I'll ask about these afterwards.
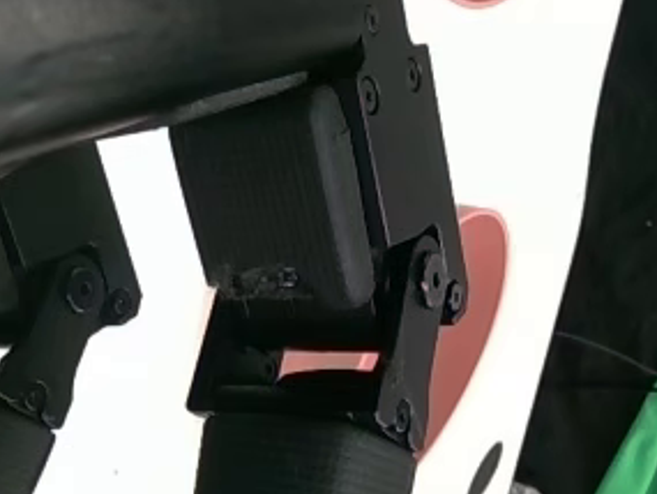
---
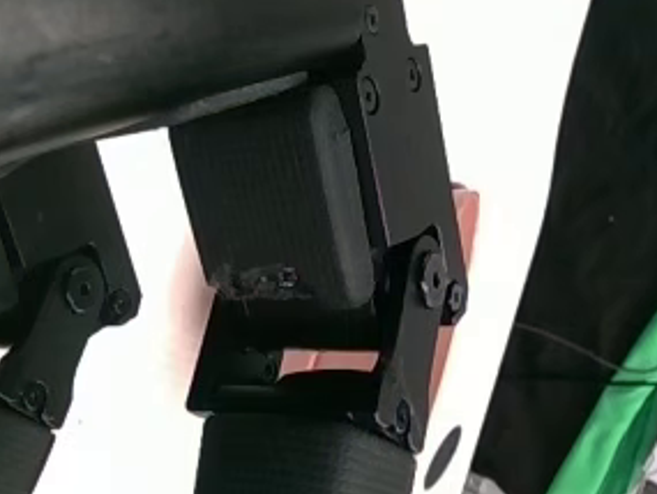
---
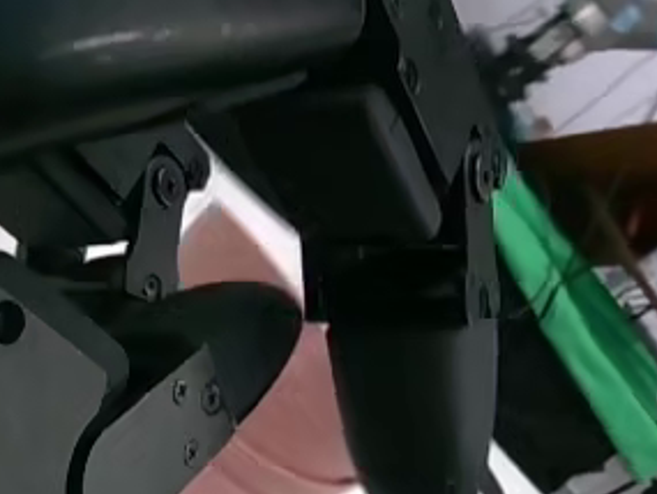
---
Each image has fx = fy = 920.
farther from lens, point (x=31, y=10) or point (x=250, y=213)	Point (x=250, y=213)
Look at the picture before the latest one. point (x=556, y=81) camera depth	57.0 cm
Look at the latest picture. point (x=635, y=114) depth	224.3 cm
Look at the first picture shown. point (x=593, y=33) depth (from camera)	52.3 cm
